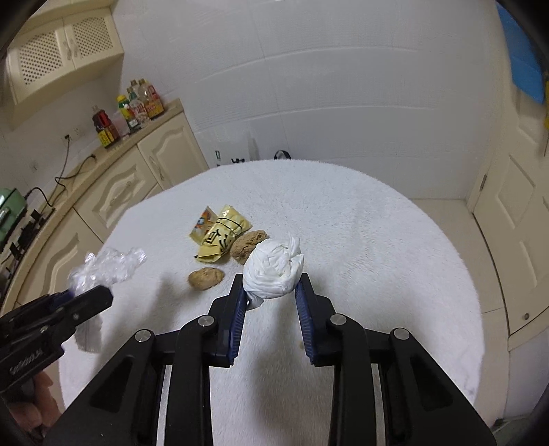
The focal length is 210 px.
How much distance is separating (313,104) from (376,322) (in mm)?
960

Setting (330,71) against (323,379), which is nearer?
(323,379)

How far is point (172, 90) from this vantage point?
2.912ft

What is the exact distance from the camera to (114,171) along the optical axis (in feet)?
2.075

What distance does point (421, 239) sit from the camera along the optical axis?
0.179 m

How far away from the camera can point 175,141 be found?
37.32 inches

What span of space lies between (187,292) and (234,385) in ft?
0.361

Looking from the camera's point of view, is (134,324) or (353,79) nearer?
(134,324)

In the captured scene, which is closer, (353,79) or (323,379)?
(323,379)

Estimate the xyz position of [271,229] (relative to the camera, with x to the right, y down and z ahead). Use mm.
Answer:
(-3, 7, 239)

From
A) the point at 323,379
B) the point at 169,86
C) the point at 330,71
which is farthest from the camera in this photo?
the point at 169,86

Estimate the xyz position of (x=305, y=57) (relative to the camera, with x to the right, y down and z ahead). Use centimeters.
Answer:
(13.6, -70.8, 70.3)

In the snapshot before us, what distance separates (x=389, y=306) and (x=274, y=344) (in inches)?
3.82

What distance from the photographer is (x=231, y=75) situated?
81.2cm

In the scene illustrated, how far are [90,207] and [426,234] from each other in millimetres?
885

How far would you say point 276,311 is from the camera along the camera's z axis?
0.168 metres

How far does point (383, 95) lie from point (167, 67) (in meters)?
1.071

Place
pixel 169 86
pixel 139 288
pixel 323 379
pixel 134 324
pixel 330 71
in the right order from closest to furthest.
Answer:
pixel 323 379 < pixel 134 324 < pixel 139 288 < pixel 330 71 < pixel 169 86

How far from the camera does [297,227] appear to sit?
0.232 metres

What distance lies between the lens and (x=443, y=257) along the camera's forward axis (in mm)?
157

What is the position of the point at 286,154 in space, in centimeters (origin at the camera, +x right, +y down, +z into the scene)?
(6.4, -36.0, 108.8)

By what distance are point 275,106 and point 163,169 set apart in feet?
2.001

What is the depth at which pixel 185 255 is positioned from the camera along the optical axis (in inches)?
9.48
